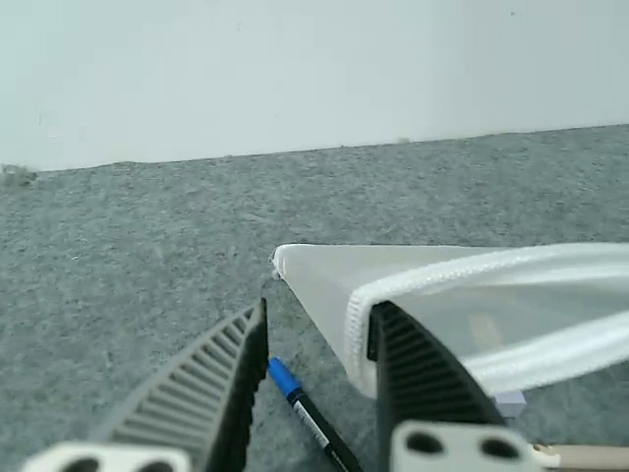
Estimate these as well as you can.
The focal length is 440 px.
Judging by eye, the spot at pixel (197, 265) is 38.6cm from the camera.
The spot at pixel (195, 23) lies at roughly 44.7cm from the camera.
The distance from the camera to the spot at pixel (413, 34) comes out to 48.0cm.
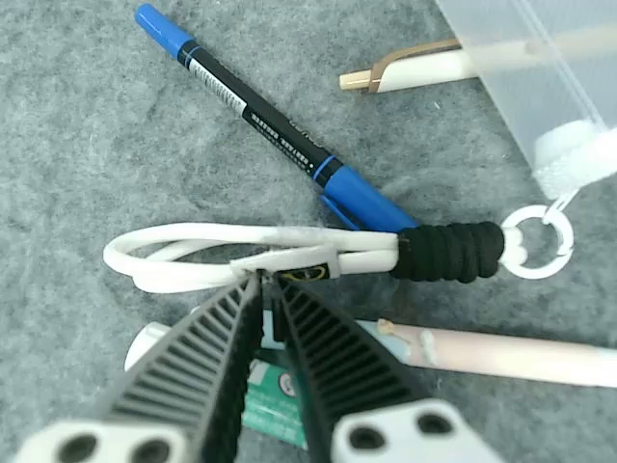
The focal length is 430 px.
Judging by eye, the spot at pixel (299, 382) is 9.9cm from the camera.
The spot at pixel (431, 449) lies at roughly 7.0cm from the camera.
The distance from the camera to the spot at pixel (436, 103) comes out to 16.8cm.
